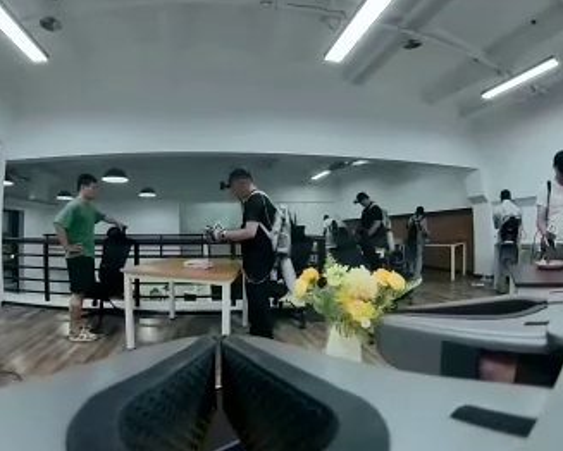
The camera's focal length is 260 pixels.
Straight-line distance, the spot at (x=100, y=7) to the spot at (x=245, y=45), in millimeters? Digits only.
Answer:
1981
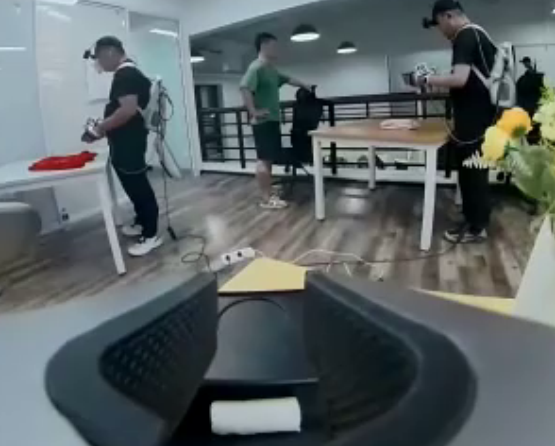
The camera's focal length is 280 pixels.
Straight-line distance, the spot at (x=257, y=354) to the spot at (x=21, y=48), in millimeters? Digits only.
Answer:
3219
